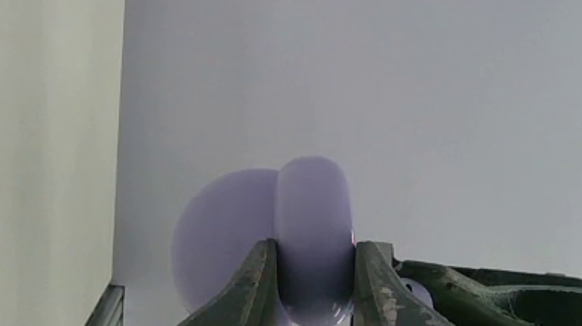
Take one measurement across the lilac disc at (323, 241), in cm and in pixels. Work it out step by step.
True span ≈ 1.8 cm
Edges: (279, 245), (353, 239)
Span in the image = √((353 - 279)² + (245 - 239)²) = 74 px
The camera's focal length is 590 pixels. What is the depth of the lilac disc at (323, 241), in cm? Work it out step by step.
Depth = focal length · true span / span in the image = 590 · 1.8 / 74 = 14.4 cm
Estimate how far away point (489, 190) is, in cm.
85.0
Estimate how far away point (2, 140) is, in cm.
37.1
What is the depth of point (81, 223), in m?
0.591
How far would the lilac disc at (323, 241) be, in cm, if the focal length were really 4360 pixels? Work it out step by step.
Depth = focal length · true span / span in the image = 4360 · 1.8 / 74 = 106.1 cm
